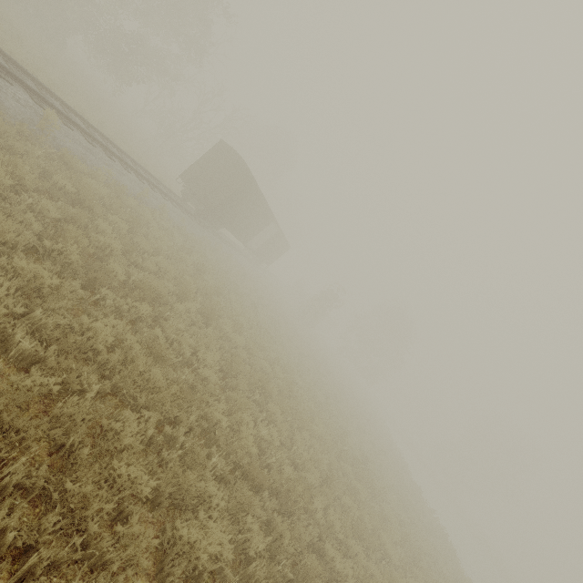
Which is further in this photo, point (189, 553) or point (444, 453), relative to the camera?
point (444, 453)

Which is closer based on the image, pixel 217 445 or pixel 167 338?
pixel 217 445

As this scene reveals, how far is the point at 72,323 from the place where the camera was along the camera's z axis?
468cm

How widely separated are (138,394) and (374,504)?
432 inches

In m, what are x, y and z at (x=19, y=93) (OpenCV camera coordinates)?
(-7.88, -5.74, 8.45)

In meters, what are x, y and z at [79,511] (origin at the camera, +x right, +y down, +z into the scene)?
(-2.07, 2.15, 2.85)

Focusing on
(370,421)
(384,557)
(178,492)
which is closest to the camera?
(178,492)

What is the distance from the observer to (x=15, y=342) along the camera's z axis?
144 inches

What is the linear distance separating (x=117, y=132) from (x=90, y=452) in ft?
74.3

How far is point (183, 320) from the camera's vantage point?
8195 millimetres

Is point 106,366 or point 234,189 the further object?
point 234,189

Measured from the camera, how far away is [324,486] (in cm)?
796

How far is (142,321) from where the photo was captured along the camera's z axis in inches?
267

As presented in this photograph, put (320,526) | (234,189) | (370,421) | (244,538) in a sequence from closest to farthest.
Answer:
(244,538), (320,526), (234,189), (370,421)

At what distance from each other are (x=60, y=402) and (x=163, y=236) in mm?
8231

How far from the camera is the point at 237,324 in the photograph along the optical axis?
434 inches

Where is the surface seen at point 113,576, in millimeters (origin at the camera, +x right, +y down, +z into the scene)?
(-1894, 3027, 3100)

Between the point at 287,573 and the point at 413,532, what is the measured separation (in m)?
11.7

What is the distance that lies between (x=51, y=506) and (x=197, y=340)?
506cm

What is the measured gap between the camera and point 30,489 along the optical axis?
2.89 meters

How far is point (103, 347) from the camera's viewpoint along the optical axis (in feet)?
15.0
